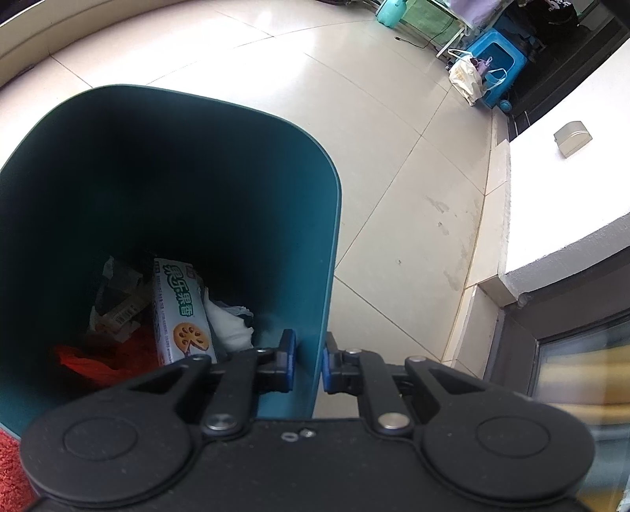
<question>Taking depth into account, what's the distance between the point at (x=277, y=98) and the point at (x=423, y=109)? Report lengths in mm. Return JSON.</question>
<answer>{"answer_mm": 526}</answer>
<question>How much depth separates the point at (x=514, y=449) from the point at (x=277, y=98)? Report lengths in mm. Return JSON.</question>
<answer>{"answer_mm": 530}</answer>
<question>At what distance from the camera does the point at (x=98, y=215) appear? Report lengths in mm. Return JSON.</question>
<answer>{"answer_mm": 199}</answer>
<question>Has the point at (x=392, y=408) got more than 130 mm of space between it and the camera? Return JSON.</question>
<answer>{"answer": false}</answer>
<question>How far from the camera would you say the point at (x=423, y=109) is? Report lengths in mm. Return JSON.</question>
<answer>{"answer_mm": 807}</answer>
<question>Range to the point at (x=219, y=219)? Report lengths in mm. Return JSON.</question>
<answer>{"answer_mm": 238}</answer>
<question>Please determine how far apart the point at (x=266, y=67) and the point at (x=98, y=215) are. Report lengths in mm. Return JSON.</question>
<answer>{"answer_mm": 624}</answer>
